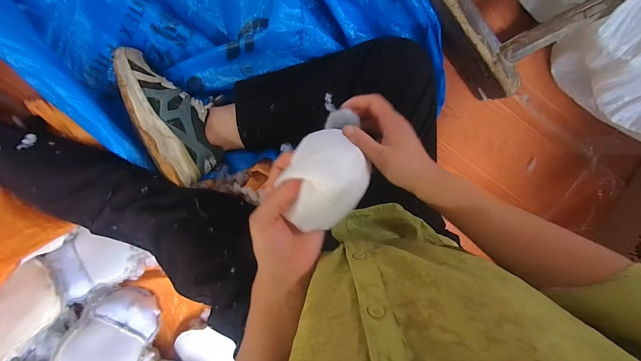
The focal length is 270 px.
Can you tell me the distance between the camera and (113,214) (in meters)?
0.450

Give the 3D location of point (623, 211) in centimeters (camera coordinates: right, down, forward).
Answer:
(64.6, 6.6, 58.3)

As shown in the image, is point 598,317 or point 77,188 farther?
point 77,188

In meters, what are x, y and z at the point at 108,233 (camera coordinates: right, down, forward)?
(-0.364, 0.090, 0.469)

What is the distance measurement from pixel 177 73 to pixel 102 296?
0.488 meters

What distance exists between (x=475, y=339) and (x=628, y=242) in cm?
64.8

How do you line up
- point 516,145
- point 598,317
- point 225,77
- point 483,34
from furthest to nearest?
point 516,145 > point 225,77 > point 483,34 > point 598,317

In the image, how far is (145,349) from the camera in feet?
1.922

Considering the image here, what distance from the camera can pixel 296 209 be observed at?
0.266 meters

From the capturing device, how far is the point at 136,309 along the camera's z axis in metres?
0.577

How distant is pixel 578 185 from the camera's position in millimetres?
609

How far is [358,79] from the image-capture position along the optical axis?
1.450ft

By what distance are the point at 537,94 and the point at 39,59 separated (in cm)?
89.6

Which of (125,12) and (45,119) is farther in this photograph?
(45,119)

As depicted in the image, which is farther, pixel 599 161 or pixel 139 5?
pixel 599 161

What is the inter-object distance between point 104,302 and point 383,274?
62.2 cm

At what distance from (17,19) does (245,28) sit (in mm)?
335

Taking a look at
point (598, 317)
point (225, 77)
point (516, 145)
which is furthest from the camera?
point (516, 145)

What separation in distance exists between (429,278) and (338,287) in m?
0.079

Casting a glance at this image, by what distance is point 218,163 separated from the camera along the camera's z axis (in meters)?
0.544

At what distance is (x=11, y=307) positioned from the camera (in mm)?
503

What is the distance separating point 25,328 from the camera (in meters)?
0.510

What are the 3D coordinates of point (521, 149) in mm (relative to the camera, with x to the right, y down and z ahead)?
(433, -66, 589)
